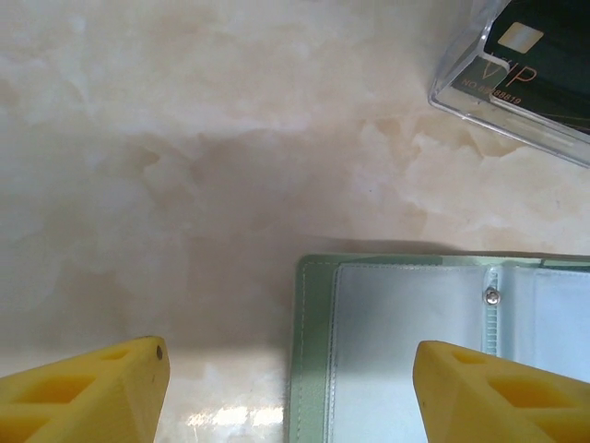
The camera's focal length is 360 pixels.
[request] How far from the camera would you say the card holder seen at (407, 351) is in centimeters?
[reply] about 14.2 centimeters
[request] Estimate the distance between the camera and the marbled table seen at (184, 139). Measure in centimeters.
[reply] about 13.8 centimeters
[request] The spot at pixel (41, 184) — depth in centimeters?
[reply] about 13.4 centimeters
[request] how far the spot at pixel (560, 292) from the marbled table seen at (184, 139)
Measure in centimeters.
[reply] about 16.1 centimeters
[request] How far does the camera sit from the spot at pixel (282, 78) in centimeters?
[reply] about 14.2 centimeters
